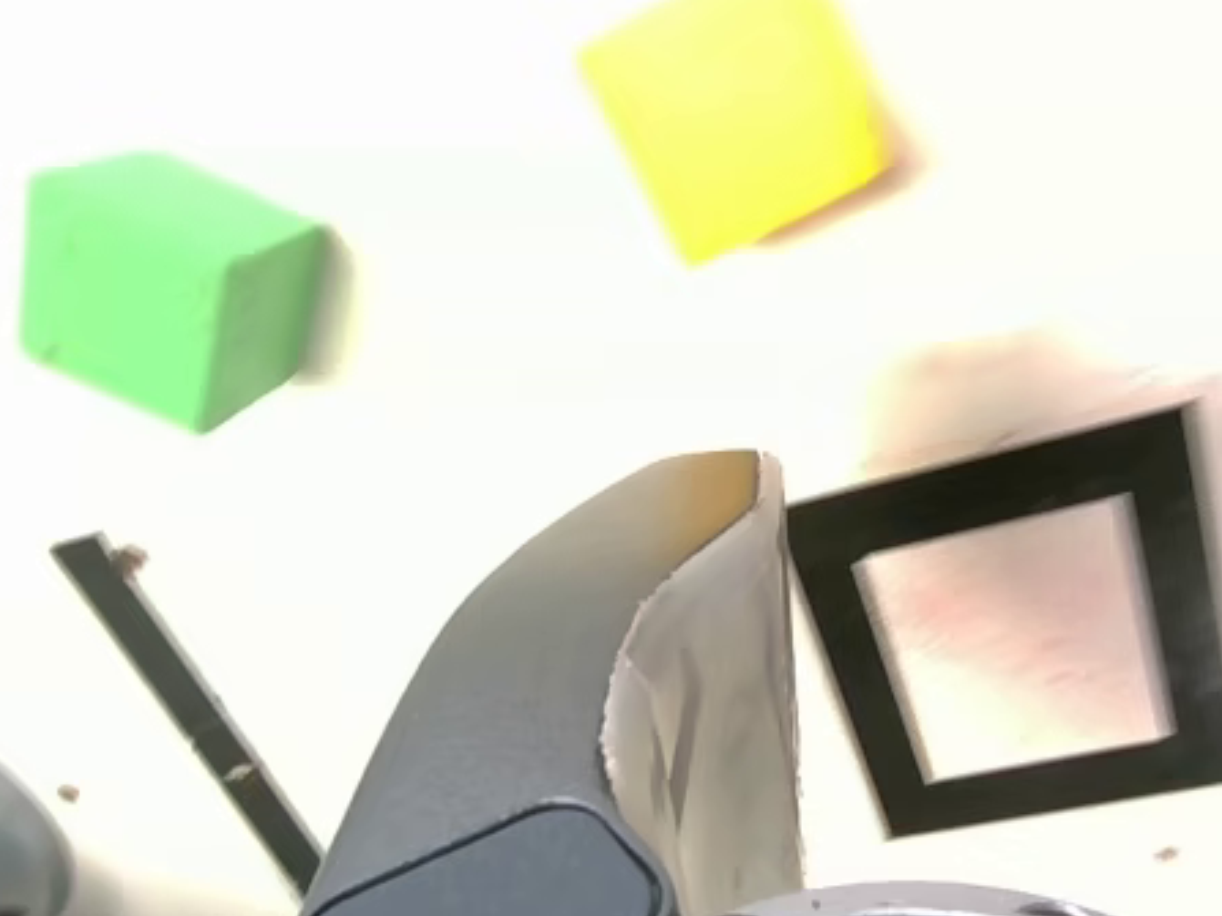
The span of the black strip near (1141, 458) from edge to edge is 0.09 m.
